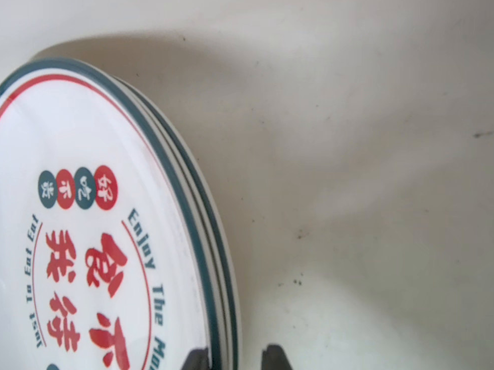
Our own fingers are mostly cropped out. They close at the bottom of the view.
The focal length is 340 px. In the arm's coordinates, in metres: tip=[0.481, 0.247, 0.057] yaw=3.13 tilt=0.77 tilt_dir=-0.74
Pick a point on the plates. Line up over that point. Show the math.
Plates: pixel (67, 264)
Going straight down, the gripper lands at: (241, 358)
Error right in the picture ~ -0.108 m
Error up in the picture ~ 0.009 m
Picture right, in the arm's axes = (cos(yaw), sin(yaw)) = (cos(3.13), sin(3.13)) = (-1.000, 0.012)
Picture up, in the arm's axes = (-sin(yaw), cos(yaw)) = (-0.012, -1.000)
Move = error right * picture right + error up * picture up = -0.108 * (-1.000, 0.012) + 0.009 * (-0.012, -1.000) = (0.108, -0.010) m
Target = tip + move = (0.481, 0.247) + (0.108, -0.010) = (0.589, 0.237) m
Length of the move = sqrt(0.108**2 + (-0.010)**2) = 0.108 m
Lined up to begin with (within 0.02 m)? 0.108 >= 0.02, so no
